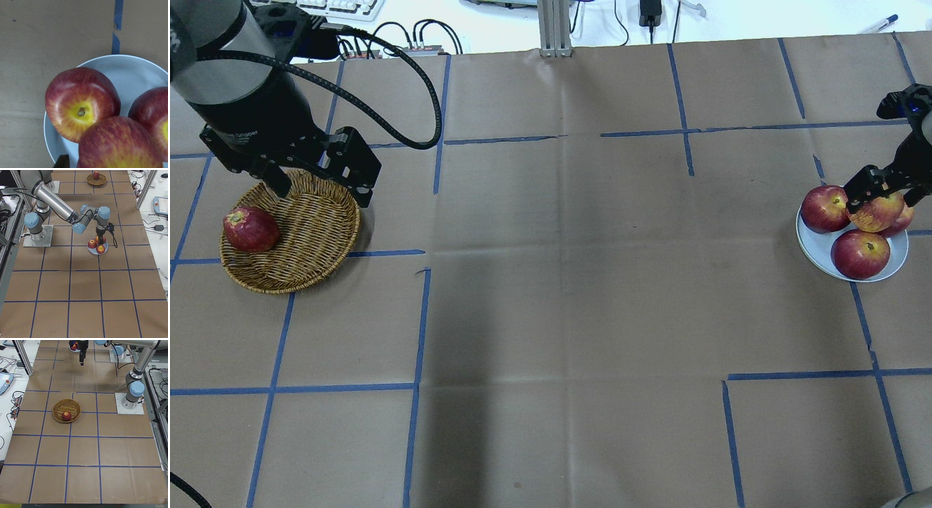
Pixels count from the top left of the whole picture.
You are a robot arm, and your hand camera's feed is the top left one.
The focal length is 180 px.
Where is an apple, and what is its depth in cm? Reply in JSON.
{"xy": [120, 155], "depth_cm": 11.7}
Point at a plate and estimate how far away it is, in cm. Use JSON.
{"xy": [140, 73], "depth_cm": 22.1}
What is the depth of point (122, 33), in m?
0.224
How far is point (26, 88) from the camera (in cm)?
23.5
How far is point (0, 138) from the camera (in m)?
0.247
